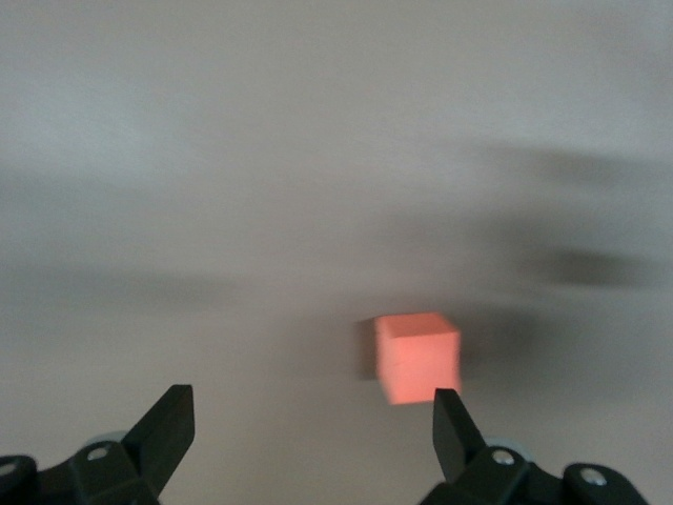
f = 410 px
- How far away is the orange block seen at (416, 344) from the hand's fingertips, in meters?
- About 0.202m straight-line.
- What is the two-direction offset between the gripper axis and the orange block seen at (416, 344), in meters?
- It's 0.076m right and 0.029m down.
